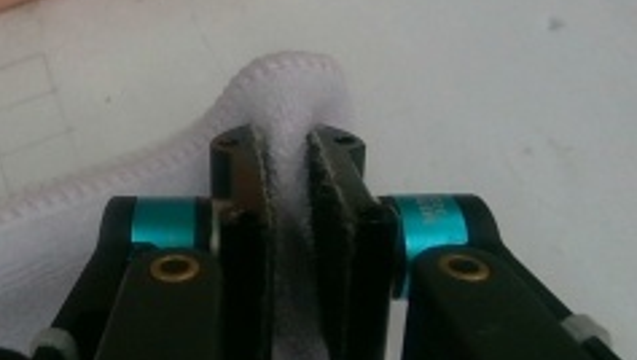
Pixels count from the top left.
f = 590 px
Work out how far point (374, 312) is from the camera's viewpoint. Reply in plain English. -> The depth of point (374, 312) is 3.3 inches.
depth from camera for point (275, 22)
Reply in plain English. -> The camera depth at point (275, 22) is 8.4 inches.
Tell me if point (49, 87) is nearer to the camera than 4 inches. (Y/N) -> N
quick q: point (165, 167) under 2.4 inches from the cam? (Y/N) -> N
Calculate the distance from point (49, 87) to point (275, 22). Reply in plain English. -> As the crow flies, point (49, 87) to point (275, 22) is 3.3 inches.
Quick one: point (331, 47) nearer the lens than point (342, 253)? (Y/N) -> N
